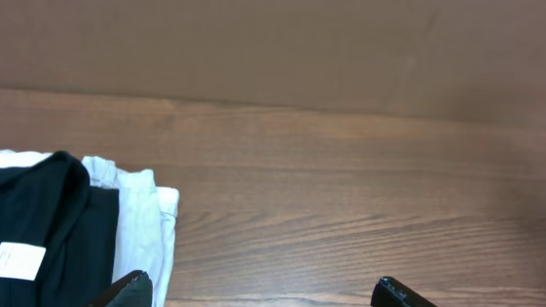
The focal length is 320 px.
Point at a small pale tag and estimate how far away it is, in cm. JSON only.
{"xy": [16, 262], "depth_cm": 24.7}
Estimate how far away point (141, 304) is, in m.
0.089
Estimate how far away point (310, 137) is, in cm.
59.5
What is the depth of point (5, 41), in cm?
50.4
